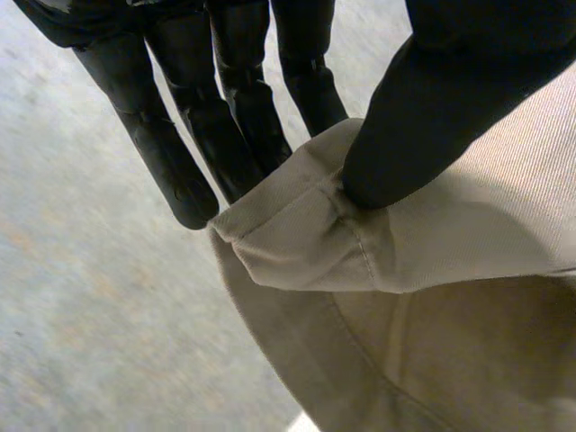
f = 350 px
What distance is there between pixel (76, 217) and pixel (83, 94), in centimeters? About 23.2 cm, straight-line.
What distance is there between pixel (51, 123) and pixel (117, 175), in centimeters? About 14.5 cm, straight-line.
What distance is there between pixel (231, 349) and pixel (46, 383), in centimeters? About 30.9 cm, straight-line.
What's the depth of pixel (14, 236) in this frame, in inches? About 23.5 in.
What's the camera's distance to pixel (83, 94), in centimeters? Maybe 65.2 cm.
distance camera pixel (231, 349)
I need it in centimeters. It's about 67.0 cm away.
